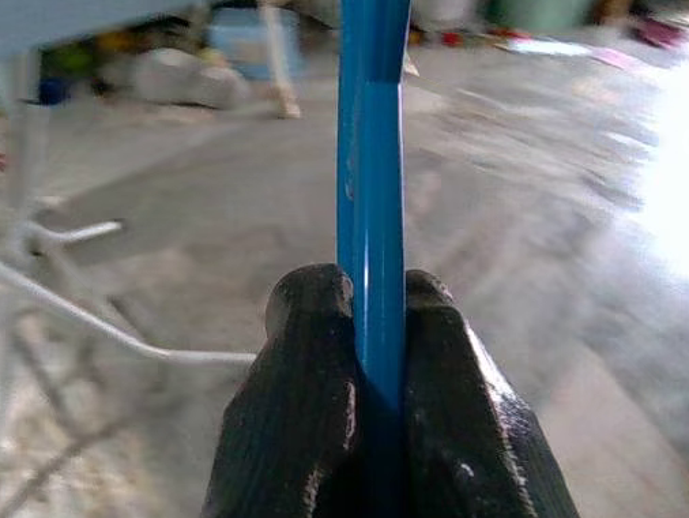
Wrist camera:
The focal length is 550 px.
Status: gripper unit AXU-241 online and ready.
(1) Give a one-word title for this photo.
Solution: Gripping
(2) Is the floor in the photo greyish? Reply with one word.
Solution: Yes
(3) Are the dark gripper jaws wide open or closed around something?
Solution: The dark jaws are closed around a blue object.
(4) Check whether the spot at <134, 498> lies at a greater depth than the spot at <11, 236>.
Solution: yep
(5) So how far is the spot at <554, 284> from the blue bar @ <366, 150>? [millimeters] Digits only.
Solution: 1194
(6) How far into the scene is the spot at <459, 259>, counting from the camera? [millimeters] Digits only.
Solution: 1234
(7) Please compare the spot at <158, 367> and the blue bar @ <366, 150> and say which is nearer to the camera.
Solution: blue bar @ <366, 150>
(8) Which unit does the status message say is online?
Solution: Gripper unit AXU-241
